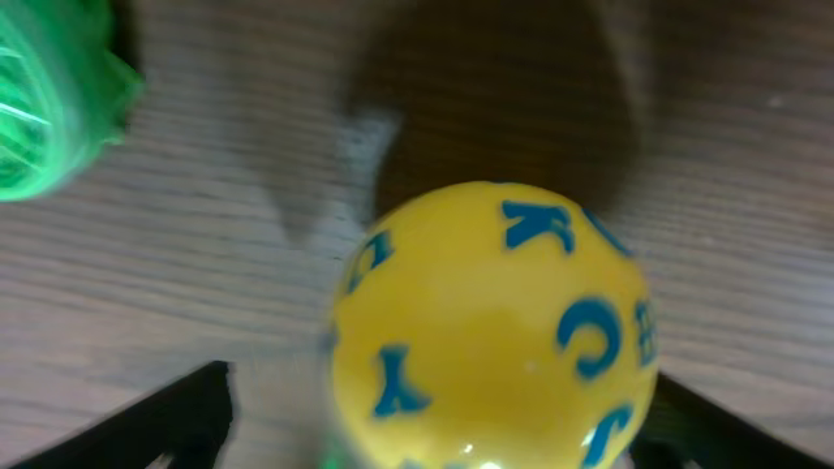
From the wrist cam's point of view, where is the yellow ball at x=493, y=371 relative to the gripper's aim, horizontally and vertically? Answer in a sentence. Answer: For a straight-on approach to the yellow ball, shift the end effector 1.2 centimetres right and 2.6 centimetres up.
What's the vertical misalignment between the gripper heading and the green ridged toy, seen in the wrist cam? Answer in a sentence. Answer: The gripper's vertical error to the green ridged toy, expressed in its own frame, is 6.3 centimetres up.
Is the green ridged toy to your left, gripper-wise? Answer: yes
